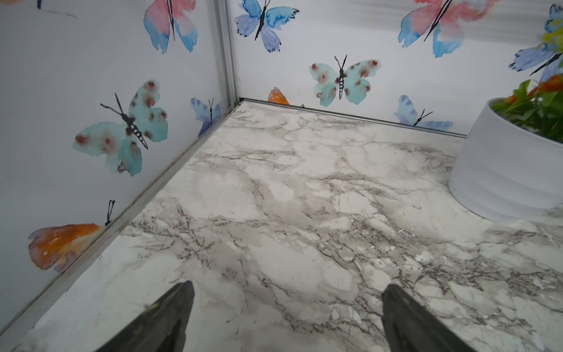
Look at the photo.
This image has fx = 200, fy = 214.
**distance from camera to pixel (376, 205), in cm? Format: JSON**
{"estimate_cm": 27.0}

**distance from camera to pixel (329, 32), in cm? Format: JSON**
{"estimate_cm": 40.5}

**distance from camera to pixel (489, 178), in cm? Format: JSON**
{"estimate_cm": 22.7}

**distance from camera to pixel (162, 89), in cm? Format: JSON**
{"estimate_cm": 35.0}

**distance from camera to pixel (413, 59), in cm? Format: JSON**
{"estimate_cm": 40.0}

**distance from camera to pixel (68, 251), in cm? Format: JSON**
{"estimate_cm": 23.8}

